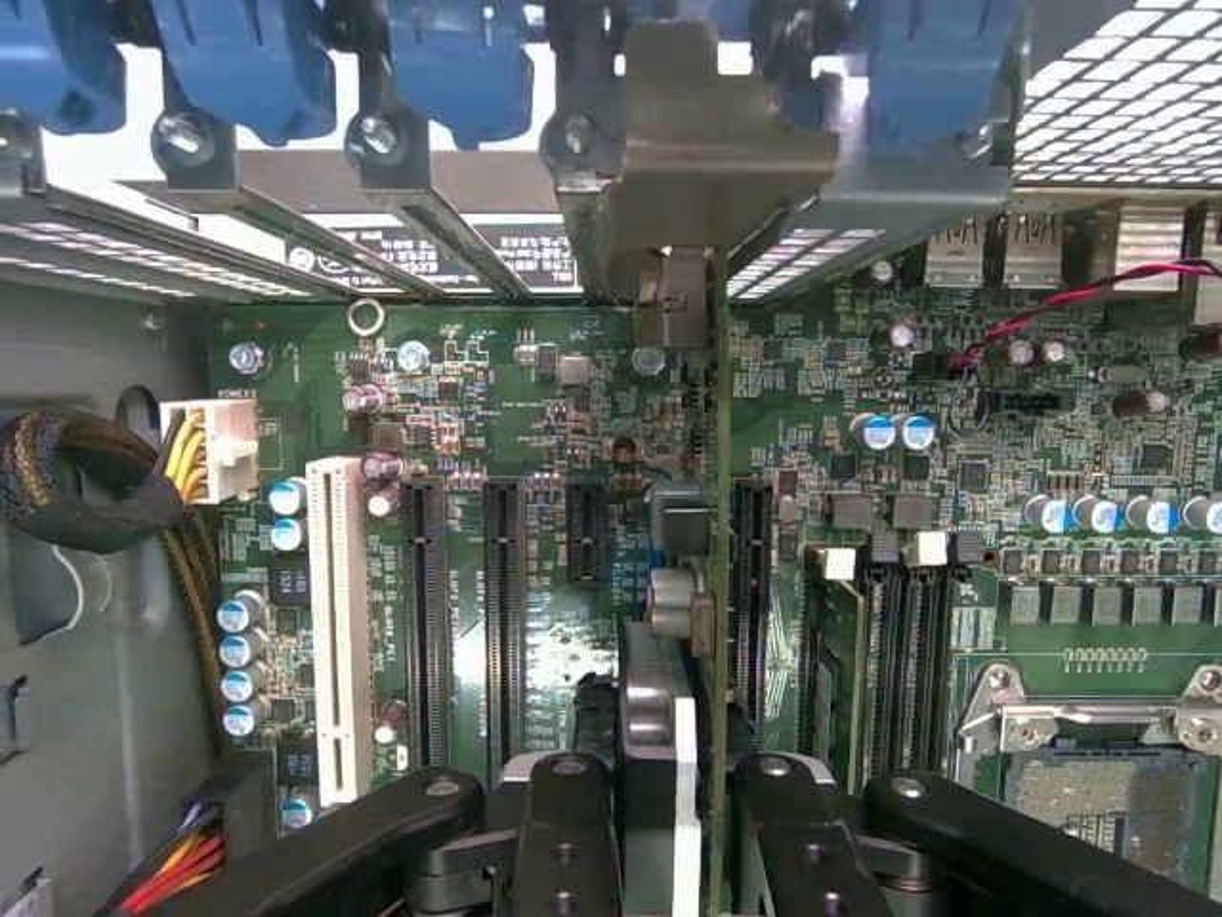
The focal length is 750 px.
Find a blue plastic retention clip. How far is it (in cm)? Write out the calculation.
Position in the image: (461, 67)
Opposite edges: (396, 74), (531, 74)
Size in the image = 531 - 396 = 135 px
True size ≈ 1.2 cm
Distance from the camera = focal length × true size / size in the image = 750 × 1.2 / 135 = 6.7 cm
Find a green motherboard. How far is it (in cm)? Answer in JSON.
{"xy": [575, 480], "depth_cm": 18.6}
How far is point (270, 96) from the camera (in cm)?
6.7
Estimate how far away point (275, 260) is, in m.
0.131
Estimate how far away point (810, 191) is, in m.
0.080
